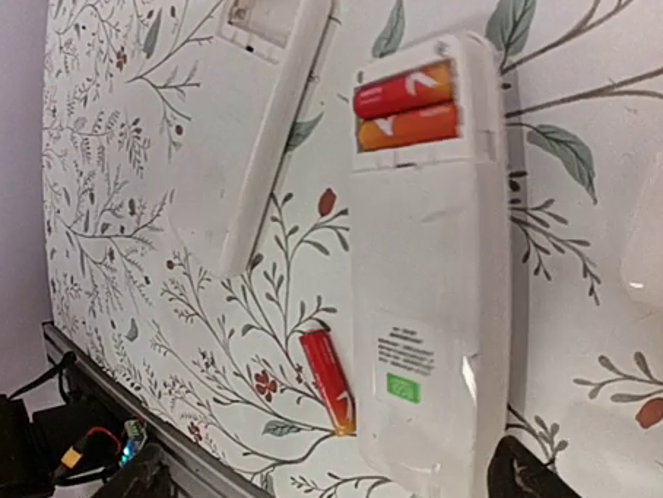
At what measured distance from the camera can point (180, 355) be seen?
0.285 metres

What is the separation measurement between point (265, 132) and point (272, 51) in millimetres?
31

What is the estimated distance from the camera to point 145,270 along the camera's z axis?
1.003 feet

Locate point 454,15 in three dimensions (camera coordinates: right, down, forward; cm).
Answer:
(3.9, -7.2, 14.0)

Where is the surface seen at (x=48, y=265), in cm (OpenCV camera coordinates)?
(-30.8, 2.2, 48.6)

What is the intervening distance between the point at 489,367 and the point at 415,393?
26 millimetres

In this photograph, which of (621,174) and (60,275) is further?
(60,275)

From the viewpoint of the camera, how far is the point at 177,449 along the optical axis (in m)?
0.311

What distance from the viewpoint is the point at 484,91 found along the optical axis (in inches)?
4.84

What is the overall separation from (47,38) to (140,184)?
1.000 feet

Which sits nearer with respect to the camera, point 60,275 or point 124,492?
point 124,492

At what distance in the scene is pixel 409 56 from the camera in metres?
0.134

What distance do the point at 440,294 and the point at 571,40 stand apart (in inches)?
3.11

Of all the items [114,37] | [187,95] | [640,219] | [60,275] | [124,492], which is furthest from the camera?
[60,275]

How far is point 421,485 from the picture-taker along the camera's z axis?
0.147 meters

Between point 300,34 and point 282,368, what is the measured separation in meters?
0.141

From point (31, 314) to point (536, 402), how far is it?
569 mm

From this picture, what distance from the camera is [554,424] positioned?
13.4 cm

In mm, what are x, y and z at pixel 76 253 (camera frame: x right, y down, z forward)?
(-228, 7, 409)

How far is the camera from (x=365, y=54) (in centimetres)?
16.6

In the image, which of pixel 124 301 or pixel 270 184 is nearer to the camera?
pixel 270 184

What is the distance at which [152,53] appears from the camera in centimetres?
27.4

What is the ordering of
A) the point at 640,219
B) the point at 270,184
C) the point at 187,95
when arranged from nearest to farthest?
the point at 640,219 → the point at 270,184 → the point at 187,95
